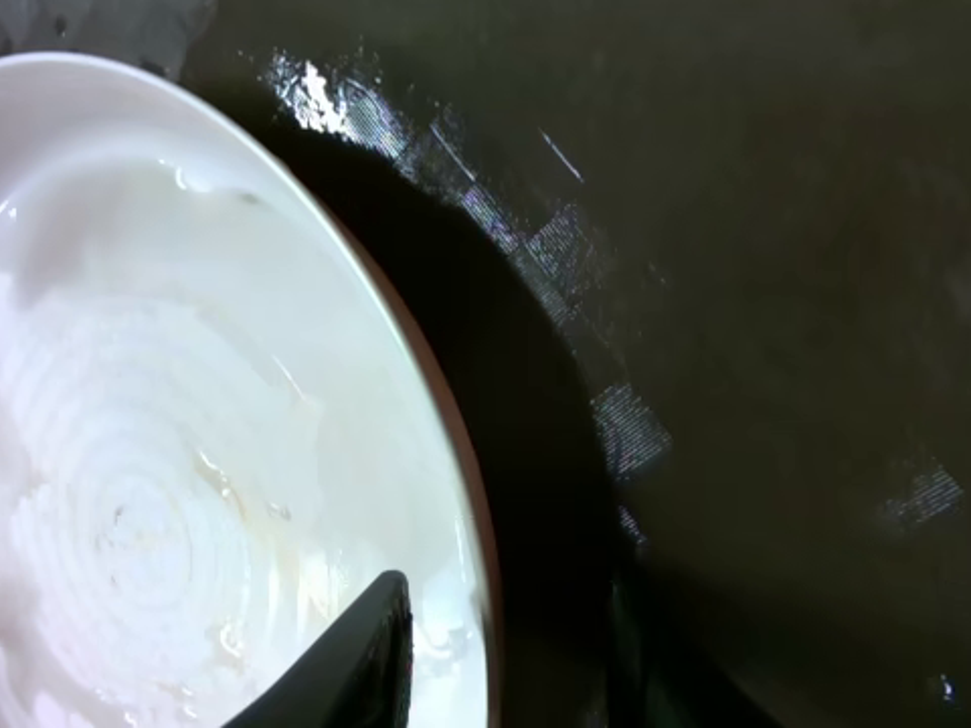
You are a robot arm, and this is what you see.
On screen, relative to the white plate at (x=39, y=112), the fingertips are lower.
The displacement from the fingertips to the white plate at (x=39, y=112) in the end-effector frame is 8.8 cm to the left, 6.3 cm up and 5.8 cm forward.
